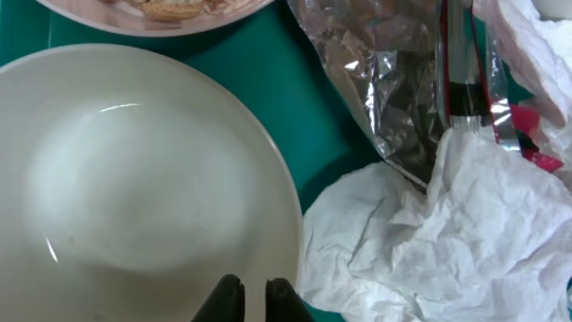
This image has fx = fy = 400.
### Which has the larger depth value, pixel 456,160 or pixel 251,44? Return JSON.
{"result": "pixel 251,44"}

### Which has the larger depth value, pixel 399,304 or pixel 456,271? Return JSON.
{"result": "pixel 399,304"}

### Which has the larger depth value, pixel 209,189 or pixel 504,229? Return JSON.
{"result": "pixel 209,189"}

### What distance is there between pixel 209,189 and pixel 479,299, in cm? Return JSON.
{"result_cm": 10.3}

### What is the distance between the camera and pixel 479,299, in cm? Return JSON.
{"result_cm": 13.9}

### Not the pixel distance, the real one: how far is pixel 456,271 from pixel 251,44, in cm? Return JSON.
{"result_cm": 11.0}

